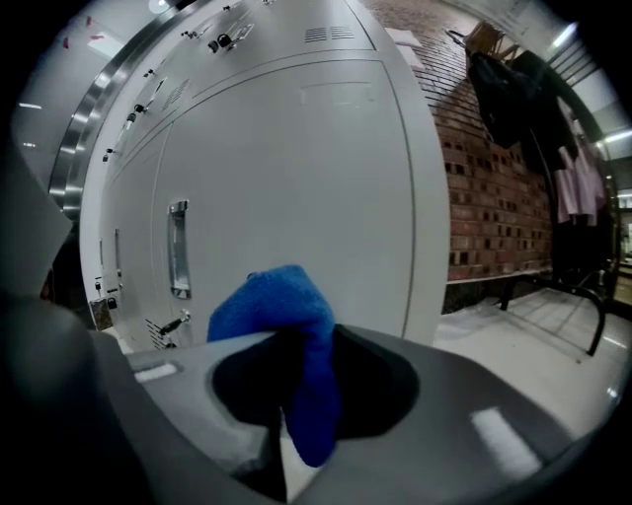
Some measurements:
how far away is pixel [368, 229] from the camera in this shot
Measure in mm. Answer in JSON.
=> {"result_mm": 98}
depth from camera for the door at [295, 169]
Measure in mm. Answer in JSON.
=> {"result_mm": 104}
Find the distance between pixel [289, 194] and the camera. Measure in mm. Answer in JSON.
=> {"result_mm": 106}
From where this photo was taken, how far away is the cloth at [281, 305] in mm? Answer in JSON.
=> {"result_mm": 85}
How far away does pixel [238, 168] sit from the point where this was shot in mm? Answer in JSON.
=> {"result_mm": 111}
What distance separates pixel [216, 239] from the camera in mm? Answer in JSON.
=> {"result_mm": 119}
